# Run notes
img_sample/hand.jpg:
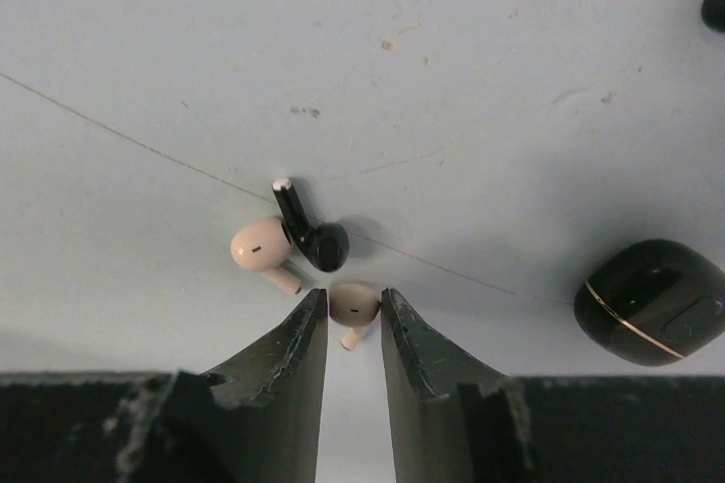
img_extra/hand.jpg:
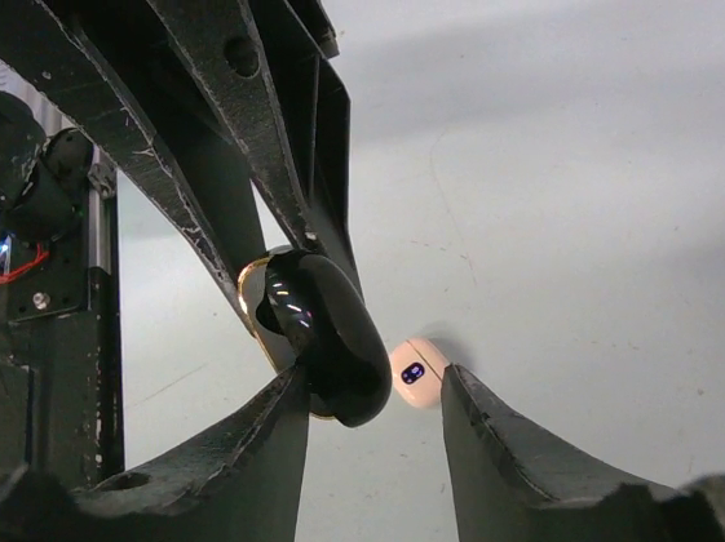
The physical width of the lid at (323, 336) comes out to 3.3 cm.
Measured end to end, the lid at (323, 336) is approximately 5.5 cm.
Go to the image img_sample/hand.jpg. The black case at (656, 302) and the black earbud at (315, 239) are 11.5 cm apart.
